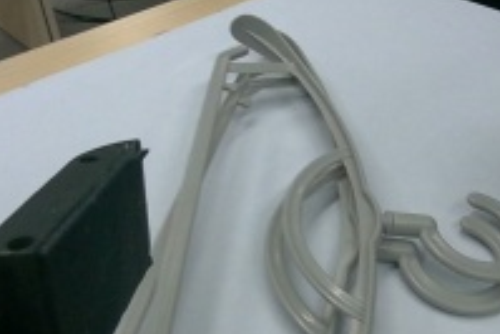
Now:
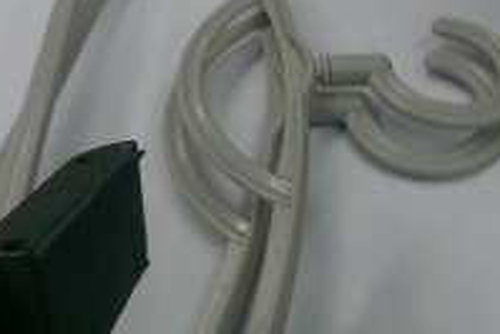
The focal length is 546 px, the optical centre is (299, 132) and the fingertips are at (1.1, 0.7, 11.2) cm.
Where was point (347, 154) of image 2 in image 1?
[398, 286]
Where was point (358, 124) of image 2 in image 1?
[408, 265]
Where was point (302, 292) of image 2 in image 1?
out of view
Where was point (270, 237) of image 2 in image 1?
out of view
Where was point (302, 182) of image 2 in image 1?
[372, 303]
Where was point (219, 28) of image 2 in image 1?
[315, 175]
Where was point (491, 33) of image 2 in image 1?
out of view
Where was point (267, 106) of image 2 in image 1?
[341, 237]
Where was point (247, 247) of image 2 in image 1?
out of view
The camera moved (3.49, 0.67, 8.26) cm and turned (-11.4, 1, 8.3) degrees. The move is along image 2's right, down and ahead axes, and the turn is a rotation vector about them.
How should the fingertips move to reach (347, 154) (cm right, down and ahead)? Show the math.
In image 1: (398, 286)
Lens distortion: small
Corrected for the turn = (398, 286) rotated by (11.4, -1, -8.3) degrees = (398, 159)
Disparity in x = 398 − 347 = 51 px
Pixels from centre = 398 − 299 = 99 px
Depth = (focal length × move right − pixels from centre × move ahead) / disparity = (546 × 3.49 − 99 × 8.26) / 51 = (1905.54 − 817.74) / 51 = 1087.8 / 51 = 21.3 cm
Right of the camera = (x − centre x) × depth / focal length = (347 − 299) × 21.3 / 546 = 1.9 cm
Down from the camera = (y − centre y) × depth / focal length = (154 − 132) × 21.3 / 546 = 0.9 cm
From the fingertips = (right, down, depth) − fingertips = (1.9, 0.9, 21.3) − (1.1, 0.7, 11.2) = (0.8, 0.2, 10.1) cm
If I closed now, would that point be between the fingertips? no
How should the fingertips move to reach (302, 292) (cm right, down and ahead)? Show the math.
In image 1: out of view, so can't triangulate
Estimated depth ≈ 17.0 cm
Right of the camera = (x − centre x) × depth / focal length = (302 − 299) × 17.0 / 546 = 0.1 cm
Down from the camera = (y − centre y) × depth / focal length = (292 − 132) × 17.0 / 546 = 5.0 cm
From the fingertips = (right, down, depth) − fingertips = (0.1, 5.0, 17.0) − (1.1, 0.7, 11.2) = (-1.0, 4.3, 5.8) cm
If I closed now, would that point be between the fingertips? no
